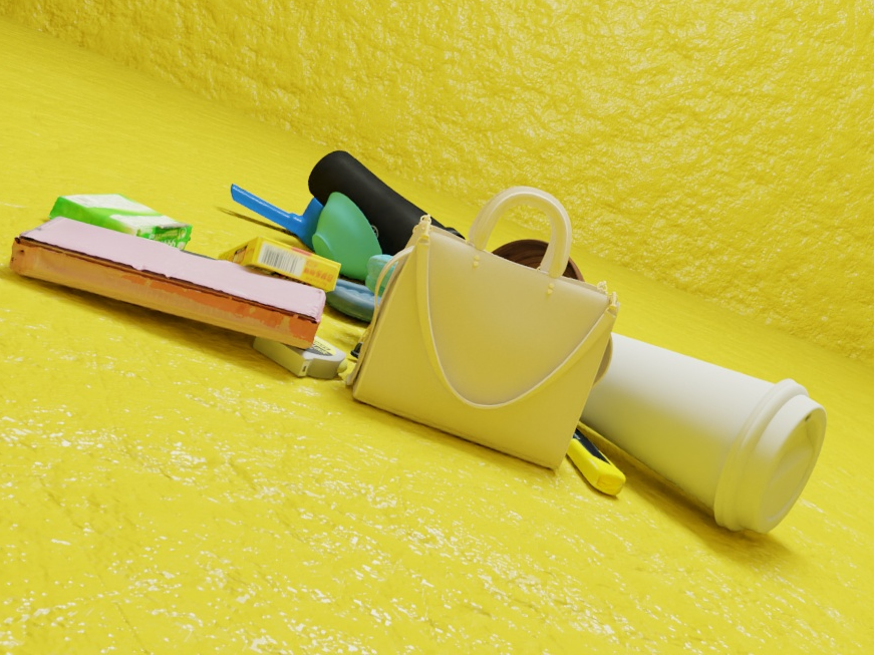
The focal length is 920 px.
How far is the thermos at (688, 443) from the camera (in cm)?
79.7
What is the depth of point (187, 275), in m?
0.699
